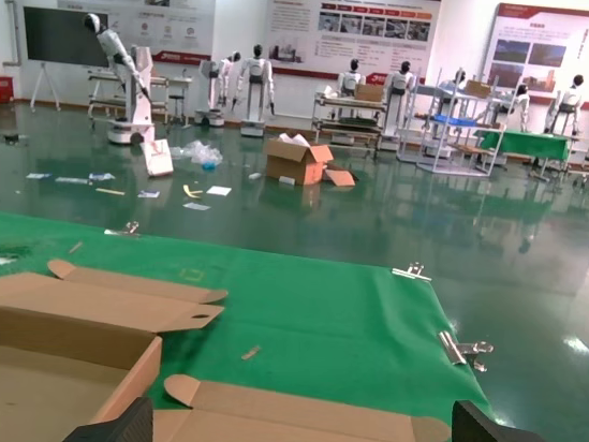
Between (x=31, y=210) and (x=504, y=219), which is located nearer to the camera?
(x=31, y=210)

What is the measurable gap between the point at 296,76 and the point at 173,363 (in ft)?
22.784

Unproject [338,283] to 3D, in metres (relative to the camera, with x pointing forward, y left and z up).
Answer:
(0.764, -0.079, -0.114)

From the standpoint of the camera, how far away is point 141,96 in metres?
5.415

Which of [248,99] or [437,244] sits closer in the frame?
[437,244]

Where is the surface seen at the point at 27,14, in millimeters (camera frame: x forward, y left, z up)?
(6603, 4300, 3329)

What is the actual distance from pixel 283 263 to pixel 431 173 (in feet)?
17.855

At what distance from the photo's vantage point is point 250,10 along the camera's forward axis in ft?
21.978

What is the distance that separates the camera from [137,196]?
3.550 metres

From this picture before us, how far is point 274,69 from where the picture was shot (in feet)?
22.789

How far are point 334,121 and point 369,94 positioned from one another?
702 millimetres

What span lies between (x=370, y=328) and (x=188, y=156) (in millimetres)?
4807

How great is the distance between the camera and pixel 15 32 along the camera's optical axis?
6.703m

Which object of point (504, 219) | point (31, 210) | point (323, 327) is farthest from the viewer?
point (504, 219)

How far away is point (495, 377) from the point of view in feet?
6.077

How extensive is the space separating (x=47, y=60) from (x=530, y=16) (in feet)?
24.678

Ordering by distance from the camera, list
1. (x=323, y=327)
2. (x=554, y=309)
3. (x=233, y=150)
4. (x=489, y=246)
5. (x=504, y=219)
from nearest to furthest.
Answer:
(x=323, y=327), (x=554, y=309), (x=489, y=246), (x=504, y=219), (x=233, y=150)

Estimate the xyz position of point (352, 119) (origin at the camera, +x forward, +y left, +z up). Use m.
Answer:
(6.770, -0.918, 1.612)

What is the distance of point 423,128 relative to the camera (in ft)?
21.308

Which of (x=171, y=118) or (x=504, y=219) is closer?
(x=504, y=219)

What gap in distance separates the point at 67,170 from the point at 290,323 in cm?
419.5

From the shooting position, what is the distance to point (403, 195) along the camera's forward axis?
180.93 inches

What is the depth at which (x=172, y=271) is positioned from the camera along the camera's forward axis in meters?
0.735
